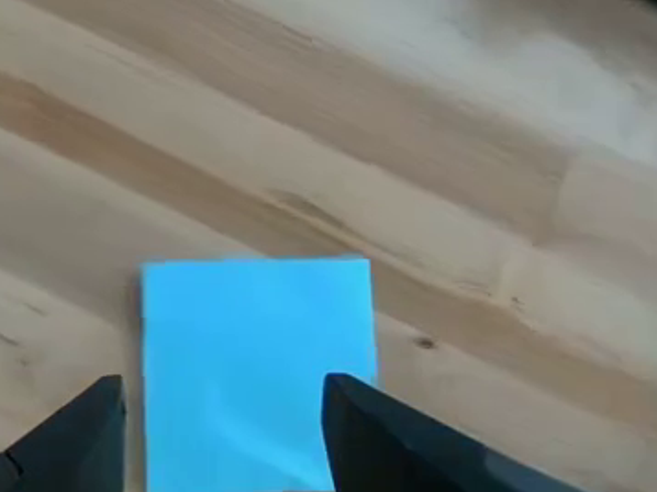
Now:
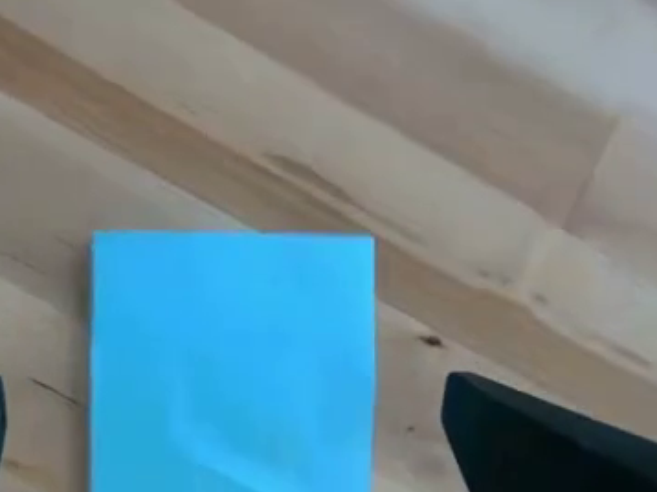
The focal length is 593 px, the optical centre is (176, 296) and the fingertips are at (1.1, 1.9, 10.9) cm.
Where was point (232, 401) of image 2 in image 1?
[258, 396]
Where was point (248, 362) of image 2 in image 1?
[269, 364]
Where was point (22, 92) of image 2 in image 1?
[84, 159]
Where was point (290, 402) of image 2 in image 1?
[306, 397]
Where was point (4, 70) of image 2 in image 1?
[69, 143]
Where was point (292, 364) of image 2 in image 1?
[306, 365]
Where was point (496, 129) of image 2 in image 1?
[469, 166]
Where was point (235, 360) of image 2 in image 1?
[259, 363]
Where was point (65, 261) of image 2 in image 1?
[117, 286]
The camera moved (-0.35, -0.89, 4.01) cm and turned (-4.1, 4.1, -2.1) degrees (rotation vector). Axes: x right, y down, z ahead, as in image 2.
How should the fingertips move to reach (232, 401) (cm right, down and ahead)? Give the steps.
Same point in image 1: (258, 396)
Lens distortion: small
With the camera's turn undone = (258, 396) rotated by (4.1, -4.1, 2.1) degrees = (212, 354)
Shift in y = 354 - 401 = -47 px
Pixels from centre = 354 - 296 = 58 px
Depth = (focal length * move down - pixels from centre * move ahead) / shift = (593 * (-0.89) - 58 * 4.01) / (-47) = (-527.77 - 232.58) / (-47) = -760.35 / (-47) = 16.2 cm
Right of the camera = (x - centre x) * depth / focal length = (232 - 176) * 16.2 / 593 = 1.5 cm
Down from the camera = (y - centre y) * depth / focal length = (401 - 296) * 16.2 / 593 = 2.9 cm
Offset = (right, down, depth) - fingertips = (1.5, 2.9, 16.2) - (1.1, 1.9, 10.9) = (0.4, 1.0, 5.3) cm
Between the fingers? no
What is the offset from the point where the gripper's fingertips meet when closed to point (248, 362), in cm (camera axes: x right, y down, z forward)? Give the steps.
Same point in image 1: (269, 364)
Lens distortion: small
With the camera's turn undone = (269, 364) rotated by (4.1, -4.1, 2.1) degrees = (224, 323)
Shift in y = 323 - 362 = -39 px
Pixels from centre = 323 - 296 = 27 px
Depth = (focal length * move down - pixels from centre * move ahead) / shift = (593 * (-0.89) - 27 * 4.01) / (-39) = (-527.77 - 108.27) / (-39) = -636.04 / (-39) = 16.3 cm
Right of the camera = (x - centre x) * depth / focal length = (248 - 176) * 16.3 / 593 = 2.0 cm
Down from the camera = (y - centre y) * depth / focal length = (362 - 296) * 16.3 / 593 = 1.8 cm
Offset = (right, down, depth) - fingertips = (2.0, 1.8, 16.3) - (1.1, 1.9, 10.9) = (0.9, -0.1, 5.4) cm
Between the fingers? no
